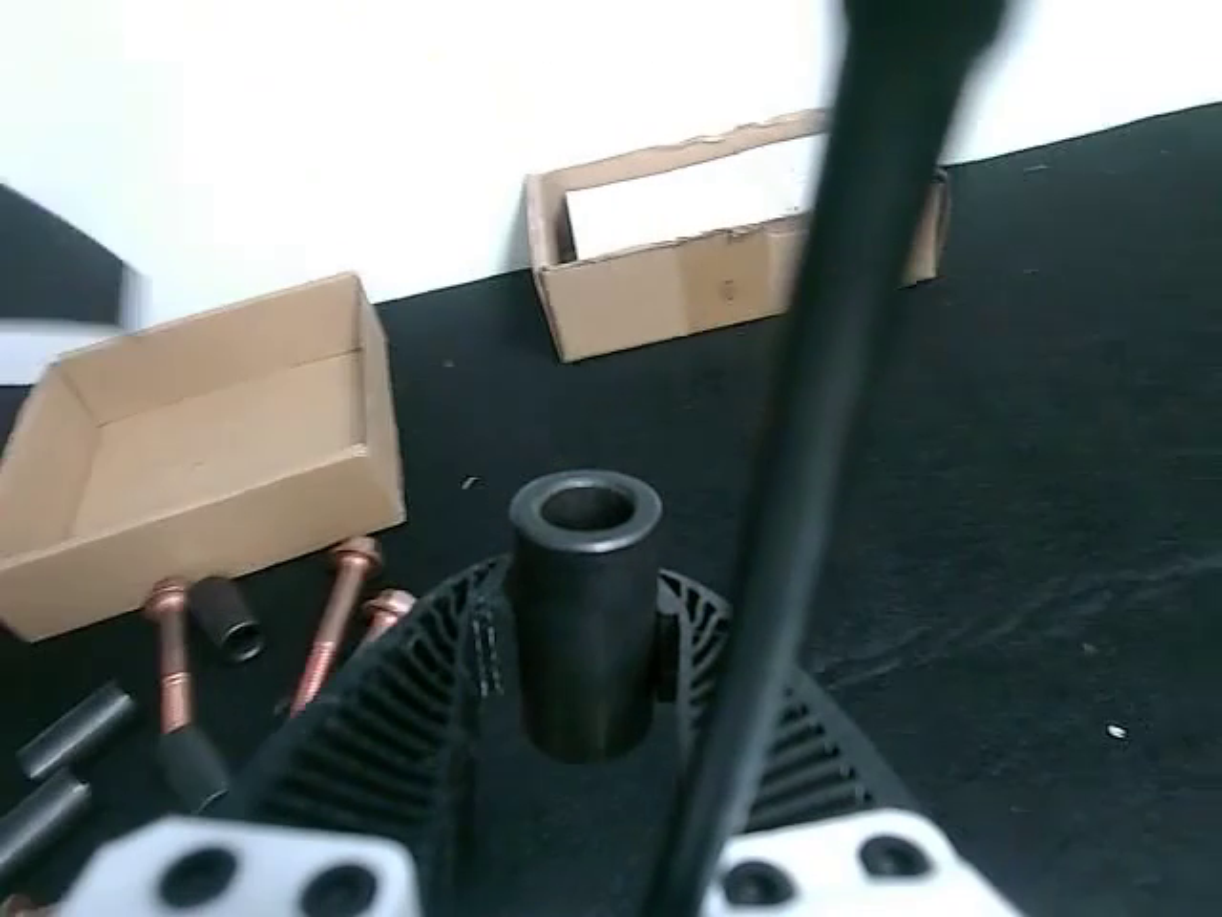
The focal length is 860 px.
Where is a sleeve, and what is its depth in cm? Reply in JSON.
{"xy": [583, 554], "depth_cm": 10.1}
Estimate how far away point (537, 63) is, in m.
0.41
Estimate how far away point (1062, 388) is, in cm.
32.1
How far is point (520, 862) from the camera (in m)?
0.22
